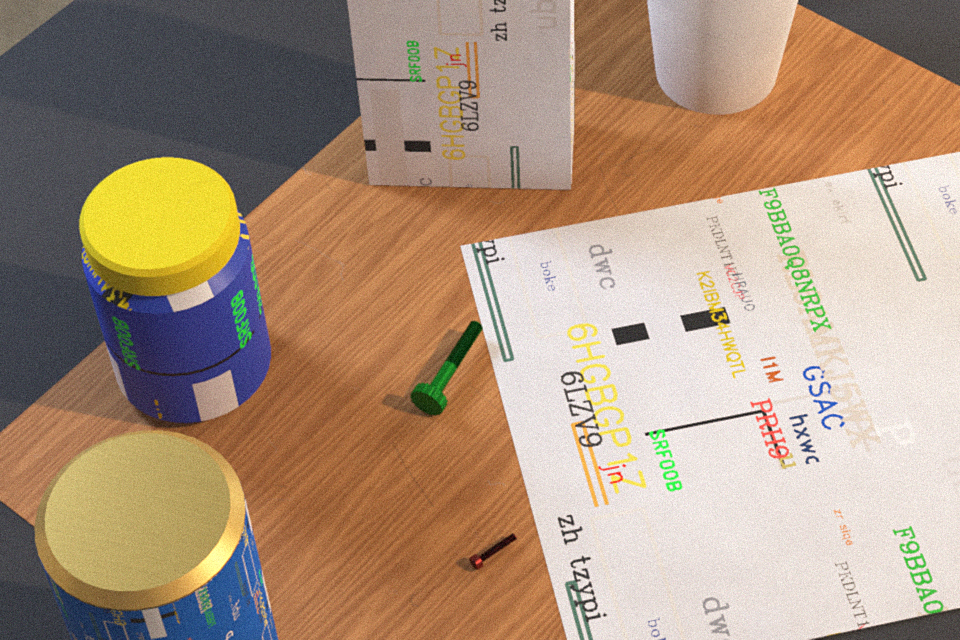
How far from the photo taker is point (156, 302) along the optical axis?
2.459ft

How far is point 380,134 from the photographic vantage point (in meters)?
0.858

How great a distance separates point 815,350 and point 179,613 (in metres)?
0.304

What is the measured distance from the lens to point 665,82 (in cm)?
90.4

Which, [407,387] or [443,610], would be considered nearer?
[443,610]

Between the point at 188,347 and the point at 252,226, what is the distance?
0.383ft

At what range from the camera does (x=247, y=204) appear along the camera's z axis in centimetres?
88.2

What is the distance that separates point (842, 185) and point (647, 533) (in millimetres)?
193

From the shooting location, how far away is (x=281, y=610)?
0.760m

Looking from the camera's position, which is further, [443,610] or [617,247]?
[617,247]

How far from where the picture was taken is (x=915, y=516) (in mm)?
774

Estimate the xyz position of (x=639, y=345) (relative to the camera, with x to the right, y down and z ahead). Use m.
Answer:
(0.064, 0.010, 0.827)

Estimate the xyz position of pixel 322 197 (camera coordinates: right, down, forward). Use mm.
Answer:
(-67, -52, 882)

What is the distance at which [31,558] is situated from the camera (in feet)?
2.553

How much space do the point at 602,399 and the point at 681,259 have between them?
0.078m

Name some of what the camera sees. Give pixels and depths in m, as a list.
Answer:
- jar [175, 289]: 0.745 m

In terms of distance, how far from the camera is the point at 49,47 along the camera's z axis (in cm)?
94.4

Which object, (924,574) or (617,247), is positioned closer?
(924,574)
